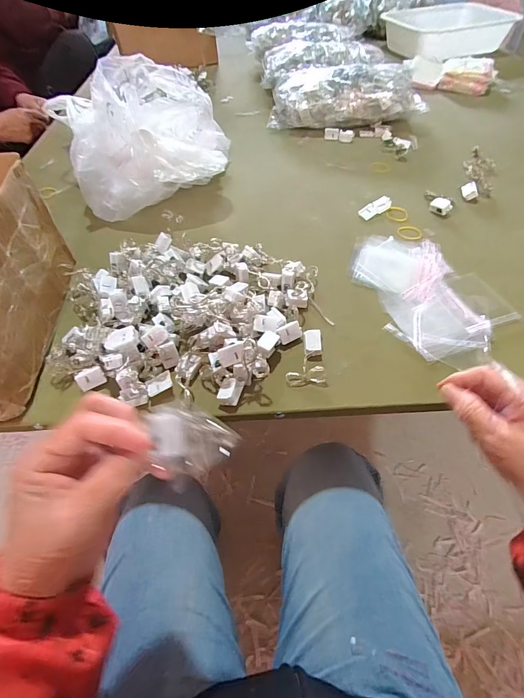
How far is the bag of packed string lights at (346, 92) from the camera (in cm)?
73.7
